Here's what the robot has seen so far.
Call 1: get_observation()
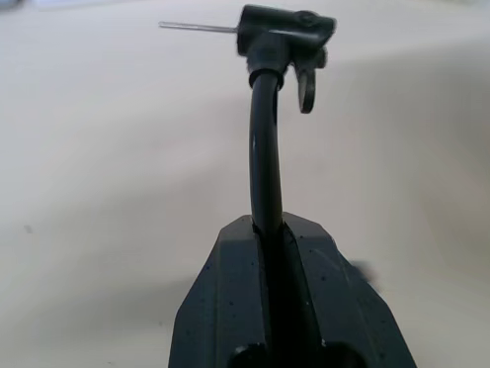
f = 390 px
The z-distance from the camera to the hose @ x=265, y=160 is 0.09 m.
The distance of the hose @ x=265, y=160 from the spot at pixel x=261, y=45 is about 0.04 m.
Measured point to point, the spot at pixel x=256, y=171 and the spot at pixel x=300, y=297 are 0.03 m apart.
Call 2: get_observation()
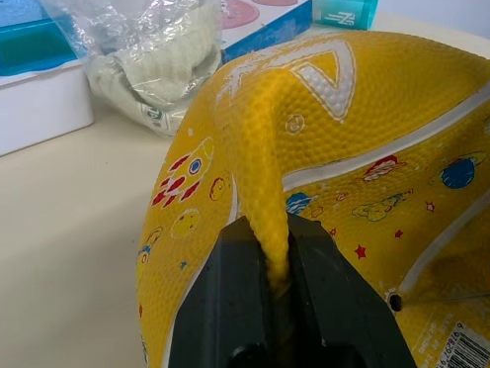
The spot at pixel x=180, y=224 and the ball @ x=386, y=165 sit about 0.07 m from each other.
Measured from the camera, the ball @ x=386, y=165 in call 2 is 0.12 m away.
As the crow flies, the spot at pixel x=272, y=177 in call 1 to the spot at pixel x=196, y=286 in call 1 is 0.03 m.
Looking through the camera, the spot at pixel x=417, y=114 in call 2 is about 0.12 m away.
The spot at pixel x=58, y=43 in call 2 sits 0.31 m from the camera.
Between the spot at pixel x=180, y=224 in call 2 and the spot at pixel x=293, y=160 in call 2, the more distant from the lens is the spot at pixel x=180, y=224 in call 2.
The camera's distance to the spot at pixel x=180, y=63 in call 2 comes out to 0.33 m.
